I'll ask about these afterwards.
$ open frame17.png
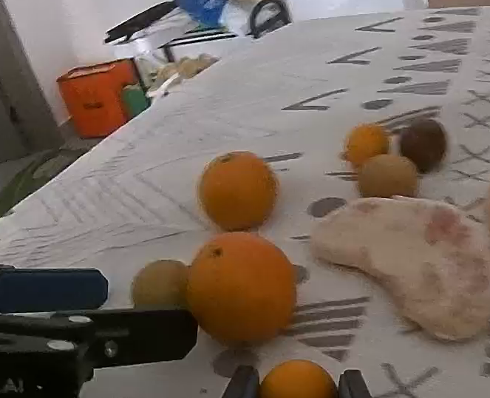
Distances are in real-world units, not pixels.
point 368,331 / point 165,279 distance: 8.3 centimetres.
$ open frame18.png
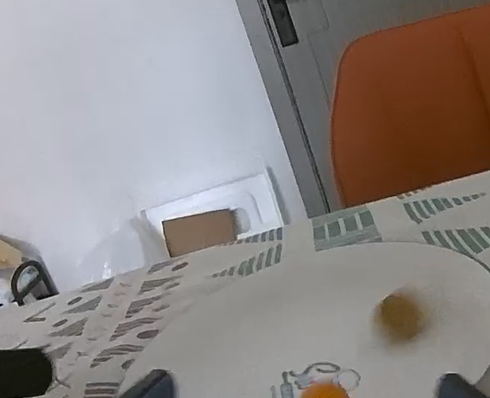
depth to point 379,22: 160.8 centimetres.
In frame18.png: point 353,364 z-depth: 28.9 centimetres.
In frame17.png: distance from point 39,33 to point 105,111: 57.7 centimetres.
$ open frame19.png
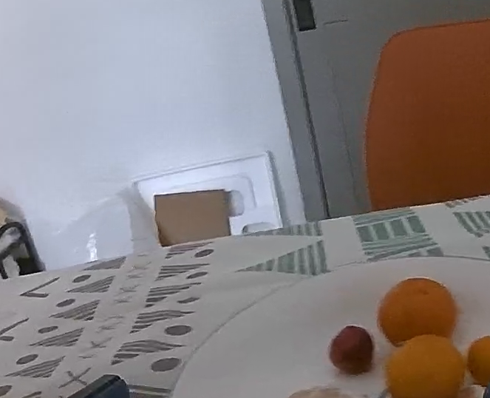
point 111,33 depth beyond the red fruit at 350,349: 142.6 centimetres.
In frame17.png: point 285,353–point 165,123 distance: 26.5 centimetres.
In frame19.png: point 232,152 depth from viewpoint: 176.5 centimetres.
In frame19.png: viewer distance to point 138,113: 177.1 centimetres.
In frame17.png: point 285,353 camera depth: 19.2 centimetres.
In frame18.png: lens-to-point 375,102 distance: 73.5 centimetres.
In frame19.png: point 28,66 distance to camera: 177.3 centimetres.
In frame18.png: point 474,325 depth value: 24.3 centimetres.
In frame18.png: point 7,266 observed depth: 186.2 centimetres.
